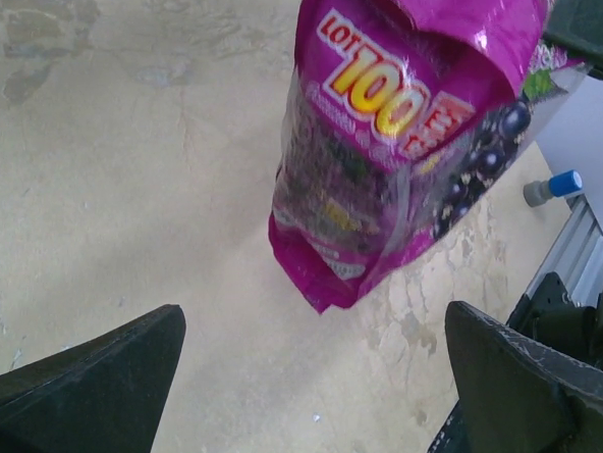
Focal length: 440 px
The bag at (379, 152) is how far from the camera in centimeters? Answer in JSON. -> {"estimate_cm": 11.7}
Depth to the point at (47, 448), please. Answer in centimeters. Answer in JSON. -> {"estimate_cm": 8.0}
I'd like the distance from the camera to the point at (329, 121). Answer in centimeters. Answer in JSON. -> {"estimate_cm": 12.0}
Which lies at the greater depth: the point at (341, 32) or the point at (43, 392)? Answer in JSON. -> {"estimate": "point at (341, 32)"}
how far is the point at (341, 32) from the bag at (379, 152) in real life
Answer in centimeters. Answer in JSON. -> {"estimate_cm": 3.2}
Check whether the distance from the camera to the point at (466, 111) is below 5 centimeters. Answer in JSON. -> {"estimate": false}
